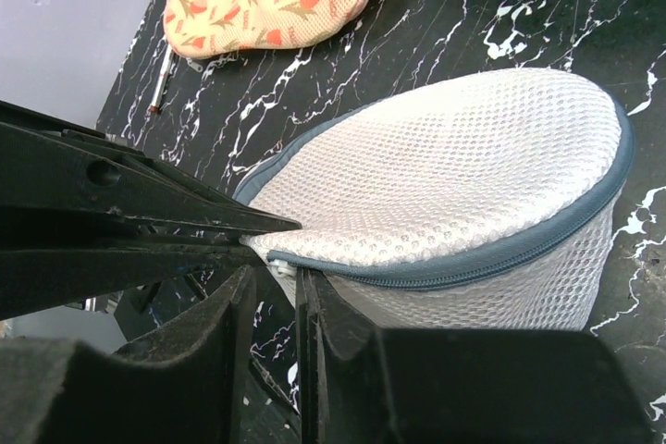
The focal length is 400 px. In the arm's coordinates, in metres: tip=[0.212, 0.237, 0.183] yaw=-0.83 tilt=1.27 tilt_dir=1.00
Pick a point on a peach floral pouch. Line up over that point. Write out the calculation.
Peach floral pouch: at (213, 27)
Going straight down, the gripper lands at: (274, 272)
Gap right in the image ~ -0.206 m
Gap up in the image ~ 0.326 m
Image right, in the arm's axes = (cos(yaw), sin(yaw)) = (cos(-0.83), sin(-0.83)) = (0.675, -0.738)
Image up, in the arm's axes = (-sin(yaw), cos(yaw)) = (0.738, 0.675)
Move = gap right * image right + gap up * image up = -0.206 * (0.675, -0.738) + 0.326 * (0.738, 0.675) = (0.102, 0.372) m
Goal = tip + move = (0.212, 0.237) + (0.102, 0.372) = (0.314, 0.609) m
Distance to move = sqrt(0.102**2 + 0.372**2) = 0.386 m
Lined up to begin with (within 0.02 m)? 0.386 >= 0.02, so no
